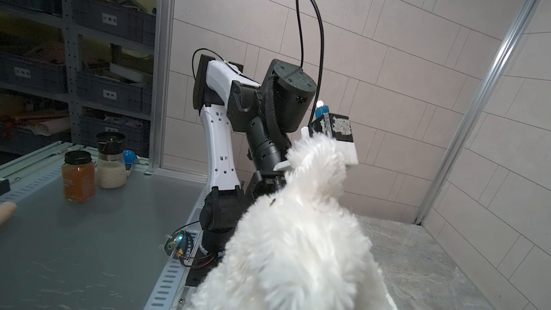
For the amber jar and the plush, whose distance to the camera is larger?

the amber jar

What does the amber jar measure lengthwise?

approx. 113 mm

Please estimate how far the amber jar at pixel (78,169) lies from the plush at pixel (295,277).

approx. 670 mm

